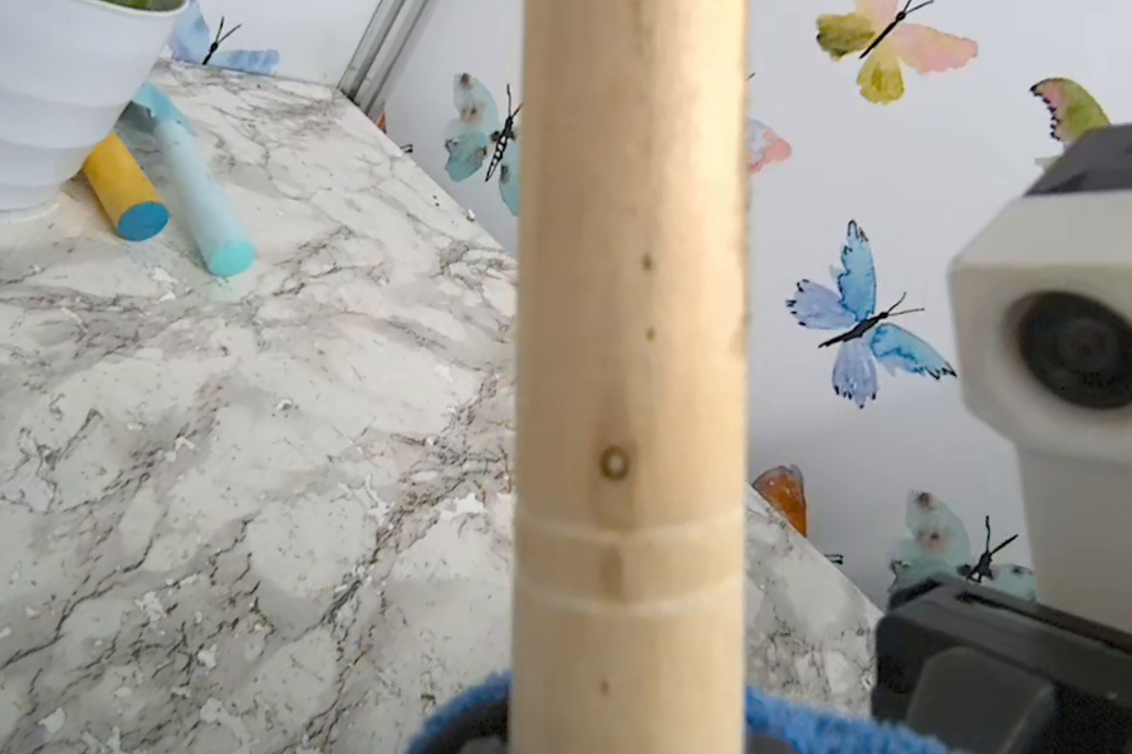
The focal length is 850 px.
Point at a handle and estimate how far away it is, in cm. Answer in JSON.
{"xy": [628, 234], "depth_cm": 6.2}
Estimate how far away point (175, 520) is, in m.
0.321
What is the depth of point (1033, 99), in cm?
61.9
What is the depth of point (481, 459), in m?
0.475
